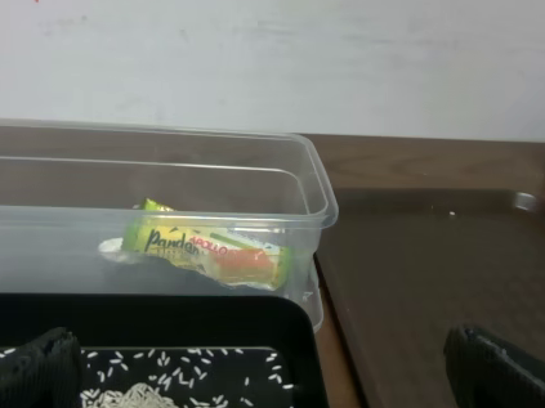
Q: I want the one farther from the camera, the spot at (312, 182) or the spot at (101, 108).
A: the spot at (101, 108)
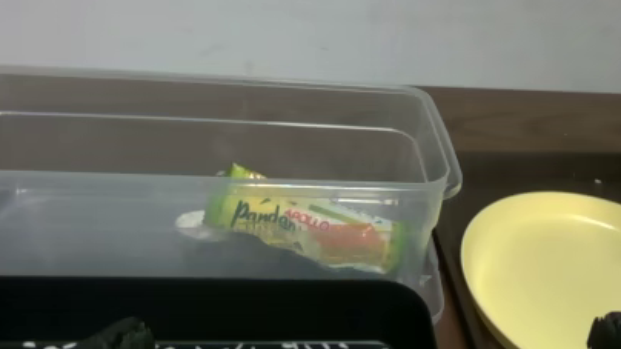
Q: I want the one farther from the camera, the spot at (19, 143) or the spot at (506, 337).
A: the spot at (19, 143)
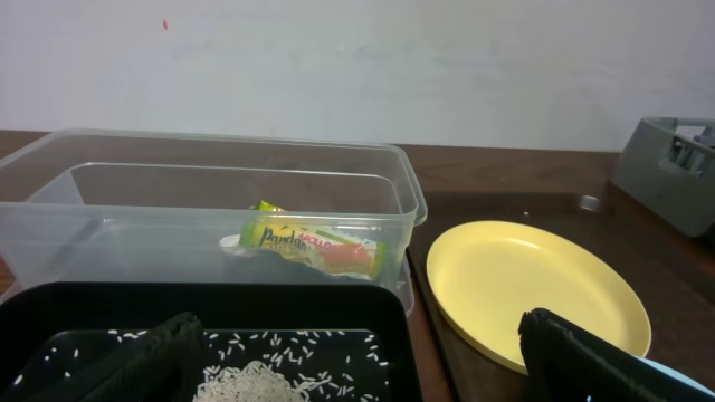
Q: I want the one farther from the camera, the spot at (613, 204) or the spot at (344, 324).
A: the spot at (613, 204)
